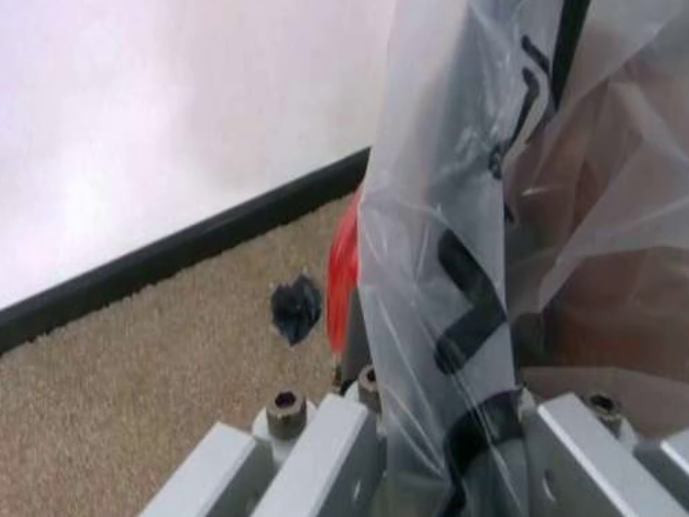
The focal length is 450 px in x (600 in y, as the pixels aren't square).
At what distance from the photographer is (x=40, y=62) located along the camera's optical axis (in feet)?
1.058

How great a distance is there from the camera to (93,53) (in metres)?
0.332

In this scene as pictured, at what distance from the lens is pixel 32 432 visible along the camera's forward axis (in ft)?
1.569

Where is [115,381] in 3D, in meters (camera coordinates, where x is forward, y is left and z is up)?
(0.497, 0.249, -0.100)

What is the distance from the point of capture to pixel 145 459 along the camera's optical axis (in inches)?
18.51

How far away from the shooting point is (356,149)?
21.23 inches

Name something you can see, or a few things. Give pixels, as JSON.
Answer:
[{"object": "film", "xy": [487, 214]}]

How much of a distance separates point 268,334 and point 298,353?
1.56 inches

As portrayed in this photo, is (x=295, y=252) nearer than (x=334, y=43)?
No

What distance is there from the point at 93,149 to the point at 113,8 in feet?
0.349

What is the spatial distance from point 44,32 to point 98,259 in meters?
0.212

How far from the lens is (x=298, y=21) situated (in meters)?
0.384

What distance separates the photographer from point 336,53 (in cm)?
42.5

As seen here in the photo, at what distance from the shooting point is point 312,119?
1.549 feet

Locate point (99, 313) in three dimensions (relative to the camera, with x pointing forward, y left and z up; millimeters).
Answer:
(524, 278, -48)

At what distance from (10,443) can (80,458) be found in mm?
73
